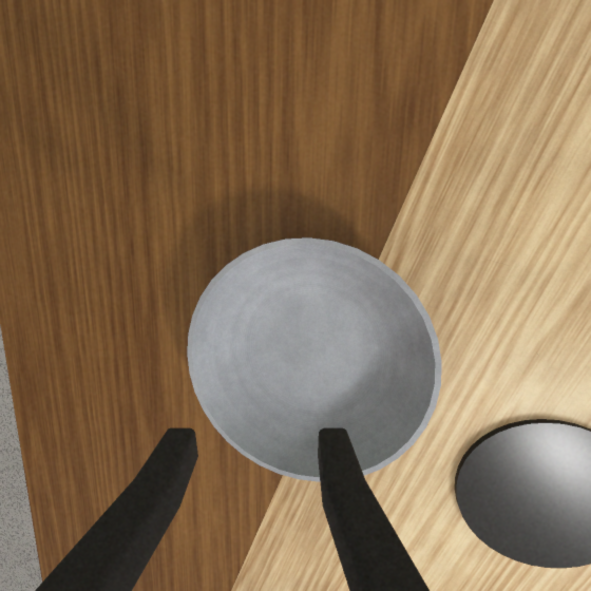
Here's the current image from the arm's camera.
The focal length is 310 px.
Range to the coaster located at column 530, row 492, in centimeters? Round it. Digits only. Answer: 18
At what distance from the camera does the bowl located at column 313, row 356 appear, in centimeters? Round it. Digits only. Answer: 19
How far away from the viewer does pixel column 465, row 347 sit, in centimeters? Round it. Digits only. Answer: 18
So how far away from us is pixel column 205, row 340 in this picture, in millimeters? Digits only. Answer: 183
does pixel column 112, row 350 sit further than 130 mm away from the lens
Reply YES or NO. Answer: YES
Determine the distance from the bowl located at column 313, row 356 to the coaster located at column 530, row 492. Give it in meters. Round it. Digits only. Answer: 0.15
